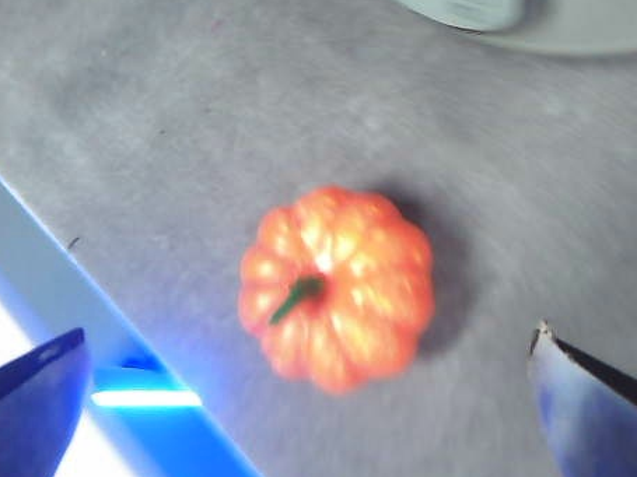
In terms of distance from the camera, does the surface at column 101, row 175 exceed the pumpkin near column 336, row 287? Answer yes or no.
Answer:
Yes
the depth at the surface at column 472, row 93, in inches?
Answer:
About 11.6 inches.
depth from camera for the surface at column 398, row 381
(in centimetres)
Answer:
That's 28.6 centimetres.
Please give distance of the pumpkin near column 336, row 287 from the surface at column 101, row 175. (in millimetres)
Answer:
approx 163 millimetres
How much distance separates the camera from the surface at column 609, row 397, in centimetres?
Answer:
About 10.1 centimetres.
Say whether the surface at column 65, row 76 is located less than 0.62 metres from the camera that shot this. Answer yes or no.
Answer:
Yes
